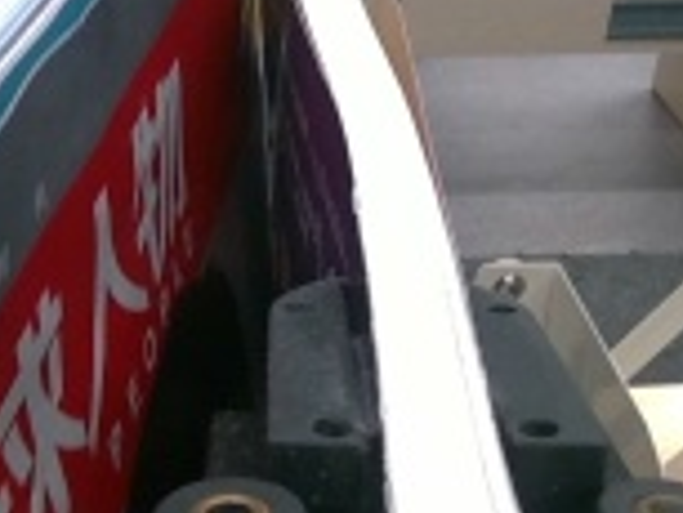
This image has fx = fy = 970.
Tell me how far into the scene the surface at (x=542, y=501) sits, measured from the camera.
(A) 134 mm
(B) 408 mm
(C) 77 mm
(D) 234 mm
(C) 77 mm
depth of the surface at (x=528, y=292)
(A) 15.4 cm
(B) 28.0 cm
(B) 28.0 cm
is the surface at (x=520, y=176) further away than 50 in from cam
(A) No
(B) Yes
(B) Yes
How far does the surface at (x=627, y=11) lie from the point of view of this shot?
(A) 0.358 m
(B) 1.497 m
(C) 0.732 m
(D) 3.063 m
(B) 1.497 m
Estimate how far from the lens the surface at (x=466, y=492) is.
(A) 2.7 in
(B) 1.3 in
(A) 2.7 in
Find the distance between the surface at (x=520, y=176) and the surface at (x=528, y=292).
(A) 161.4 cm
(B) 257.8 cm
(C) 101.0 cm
(A) 161.4 cm
